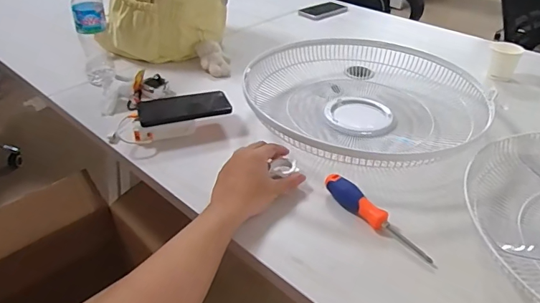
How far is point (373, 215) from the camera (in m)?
0.594
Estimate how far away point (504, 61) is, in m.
0.987
